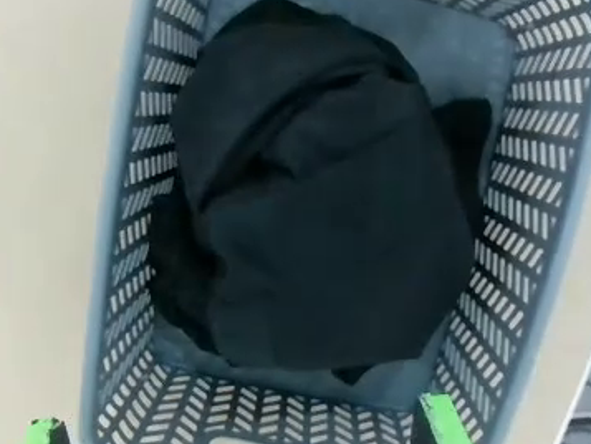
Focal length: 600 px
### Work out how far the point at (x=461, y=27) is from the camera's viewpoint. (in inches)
~14.4 inches

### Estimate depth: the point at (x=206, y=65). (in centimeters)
~32.2 centimeters

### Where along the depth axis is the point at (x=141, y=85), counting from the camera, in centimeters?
~26.8 centimeters

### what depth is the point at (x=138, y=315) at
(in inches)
~13.9 inches

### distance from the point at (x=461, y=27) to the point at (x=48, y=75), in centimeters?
~27.4 centimeters

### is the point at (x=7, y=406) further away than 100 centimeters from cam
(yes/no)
no

